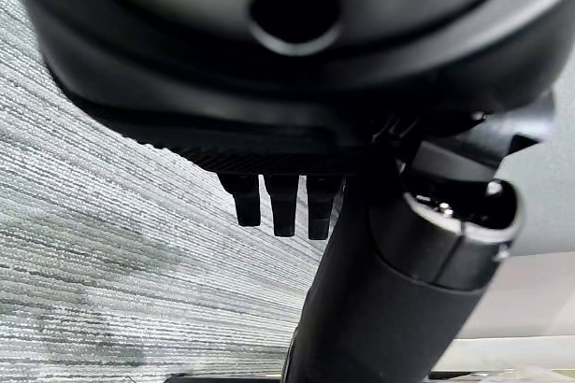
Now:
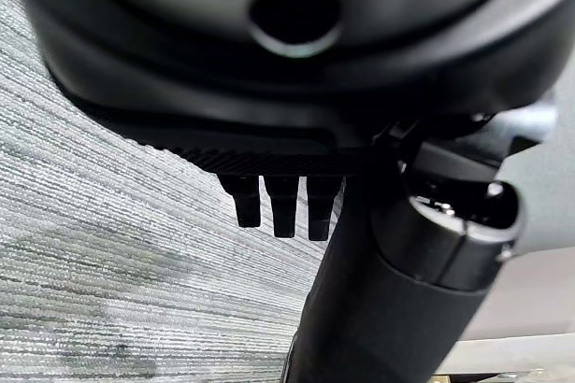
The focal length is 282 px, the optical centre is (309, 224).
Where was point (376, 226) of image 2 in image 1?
on the gripper
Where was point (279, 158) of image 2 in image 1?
on the gripper
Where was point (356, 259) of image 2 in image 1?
on the gripper
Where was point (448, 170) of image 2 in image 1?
on the gripper
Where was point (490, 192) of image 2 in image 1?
on the gripper
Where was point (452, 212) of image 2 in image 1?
on the gripper
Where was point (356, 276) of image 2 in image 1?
on the gripper
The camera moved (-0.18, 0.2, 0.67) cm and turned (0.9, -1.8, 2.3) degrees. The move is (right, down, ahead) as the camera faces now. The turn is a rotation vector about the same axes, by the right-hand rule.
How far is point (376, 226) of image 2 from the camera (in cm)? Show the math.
Same point in image 1: it moves with the camera, so can't triangulate
Estimated depth ≈ 6.5 cm
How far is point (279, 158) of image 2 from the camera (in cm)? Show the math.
Same point in image 1: it moves with the camera, so can't triangulate
Estimated depth ≈ 7.3 cm
